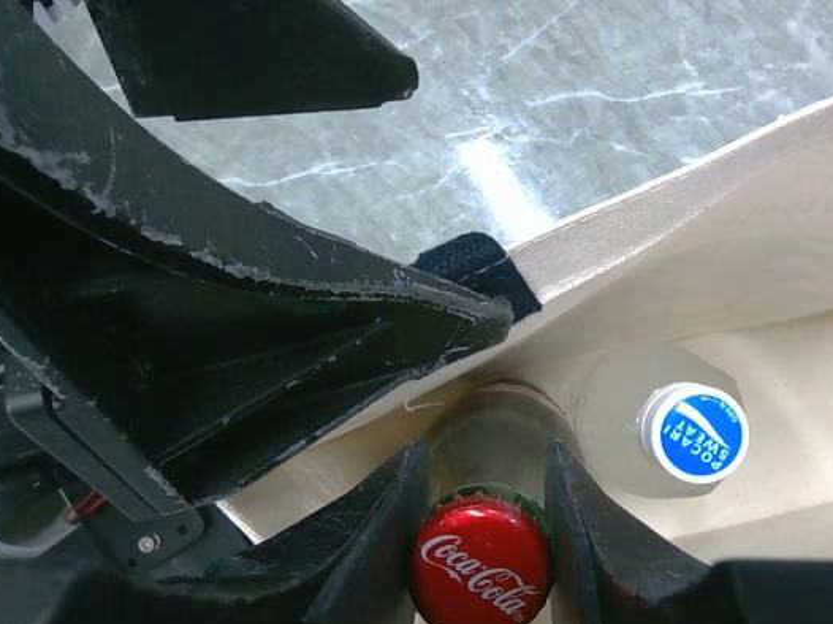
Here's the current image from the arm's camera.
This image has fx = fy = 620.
(1) If this photo were rotated 180 degrees, which would then sit nearer the bottom edge, the red Coca-Cola cap near (483,553) or the blue-capped bottle near (656,415)?
Solution: the blue-capped bottle
(2) To set a cup at the far right of the pair in the image, next to which object should it go, the blue-capped bottle near (656,415) or the red Coca-Cola cap near (483,553)?
Solution: the blue-capped bottle
(3) Suppose the wrist-camera picture is spun 180 degrees. Of the red Coca-Cola cap near (483,553) or the blue-capped bottle near (656,415), which ends up closer to the image's top?
Solution: the red Coca-Cola cap
(4) If a depth image from this camera shows near things brighter, would the blue-capped bottle near (656,415) appear darker than the red Coca-Cola cap near (483,553)?
Solution: yes
(5) Under the rule 'ignore the red Coca-Cola cap near (483,553) unless it is the farther of it and the blue-capped bottle near (656,415) from the lens', is the red Coca-Cola cap near (483,553) ignored?
Solution: yes
